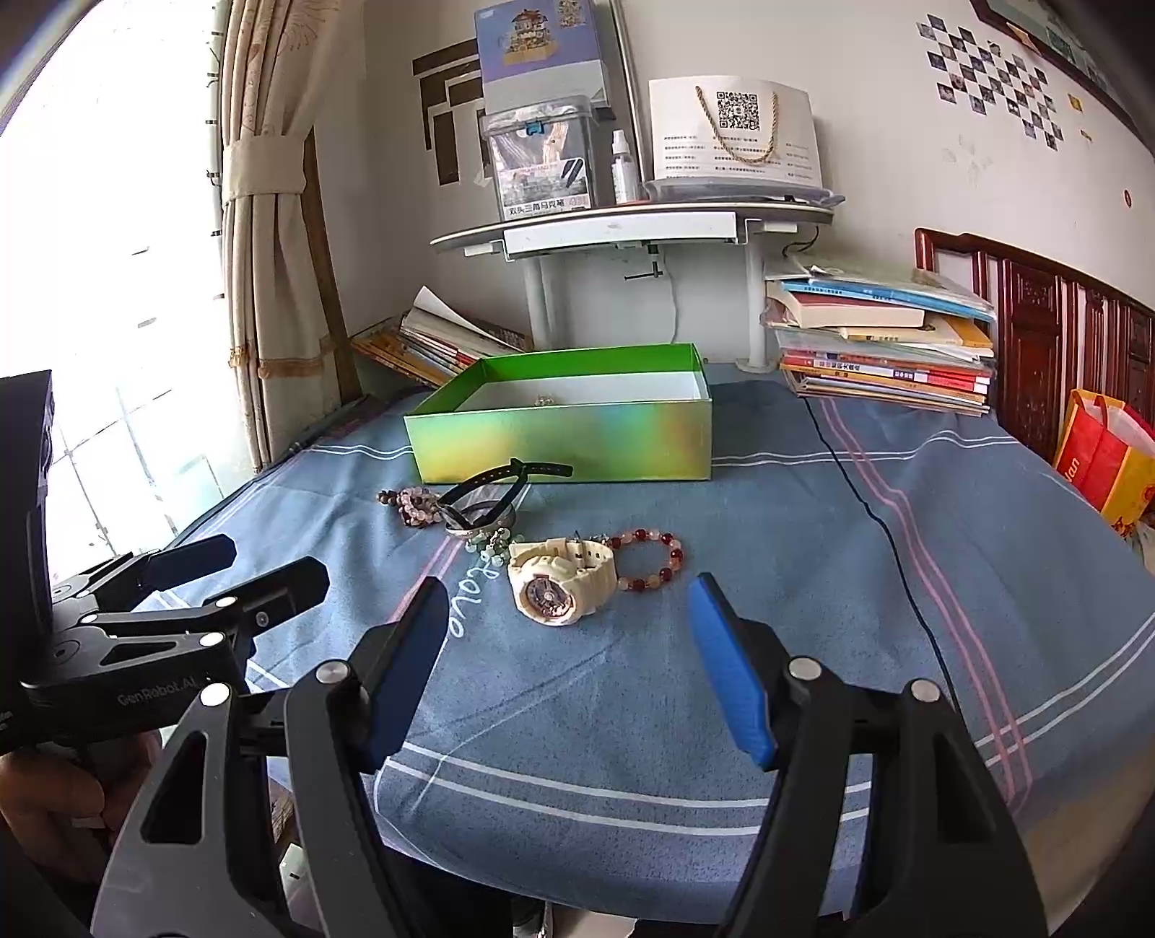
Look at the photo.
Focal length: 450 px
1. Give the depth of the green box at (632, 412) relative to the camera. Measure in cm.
Roughly 35.2cm from the viewpoint.
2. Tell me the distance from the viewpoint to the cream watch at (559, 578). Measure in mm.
About 234mm.
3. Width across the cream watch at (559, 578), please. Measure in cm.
Around 5.9cm, I'd say.
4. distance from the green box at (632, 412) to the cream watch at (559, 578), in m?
Around 0.166m, point to point.
